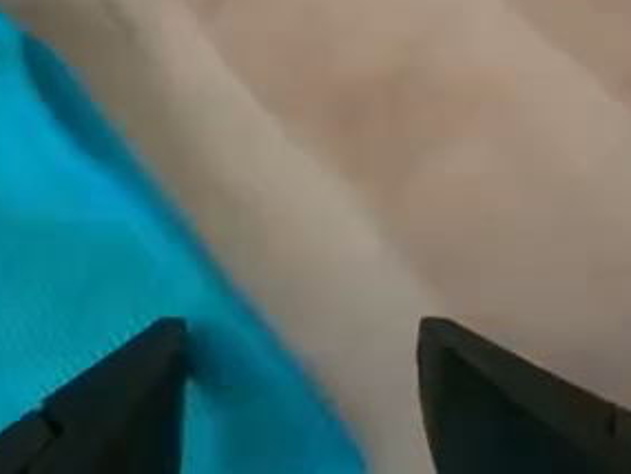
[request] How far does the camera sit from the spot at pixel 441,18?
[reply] Around 121mm
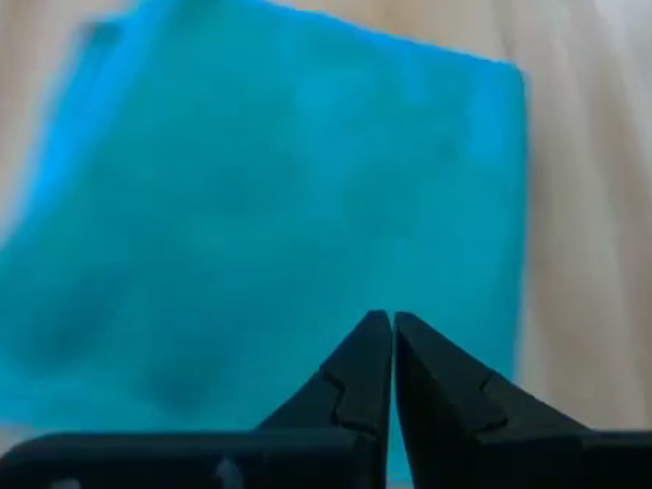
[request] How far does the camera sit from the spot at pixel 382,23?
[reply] Around 202mm
